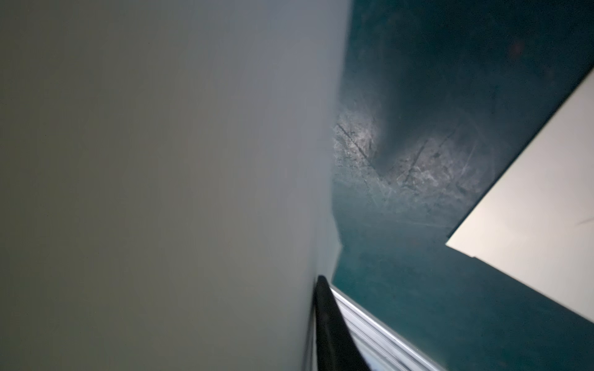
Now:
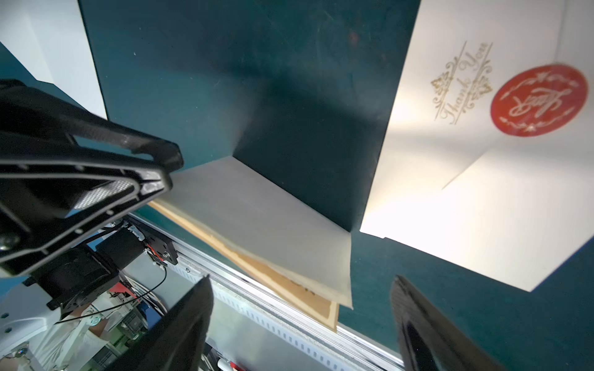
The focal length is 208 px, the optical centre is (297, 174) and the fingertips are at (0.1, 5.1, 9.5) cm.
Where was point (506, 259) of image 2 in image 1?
out of view
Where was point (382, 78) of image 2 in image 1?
[538, 95]
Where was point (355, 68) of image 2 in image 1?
[505, 80]
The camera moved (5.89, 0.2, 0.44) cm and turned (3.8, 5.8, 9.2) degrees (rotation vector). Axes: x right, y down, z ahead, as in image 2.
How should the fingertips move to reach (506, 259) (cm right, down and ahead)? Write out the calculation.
Same point in image 1: out of view, so can't triangulate
Depth by eye ≈ 13.4 cm
Right of the camera ≈ 13.5 cm
Down from the camera ≈ 5.1 cm
From the fingertips = (right, down, depth) - fingertips = (13.5, 5.1, 13.4) - (0.1, 5.1, 9.5) = (13.4, 0.0, 3.9) cm
Between the fingers? no
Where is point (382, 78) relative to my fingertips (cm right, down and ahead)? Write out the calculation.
Same point in image 1: (538, 95)
Lens distortion: small
With the camera's turn undone = (538, 95) rotated by (-3.8, -5.8, -9.2) degrees = (476, 86)
Disparity in x = 476 - 382 = 94 px
Pixels from centre = 476 - 297 = 179 px
Depth = (focal length * move right - pixels from centre * move ahead) / disparity = (208 * 5.89 - 179 * 0.44) / 94 = (1225.12 - 78.76) / 94 = 1146.36 / 94 = 12.2 cm
Right of the camera ≈ 5.0 cm
Down from the camera ≈ -5.2 cm
From the fingertips = (right, down, depth) - fingertips = (5.0, -5.2, 12.2) - (0.1, 5.1, 9.5) = (4.9, -10.3, 2.7) cm
Between the fingers? no
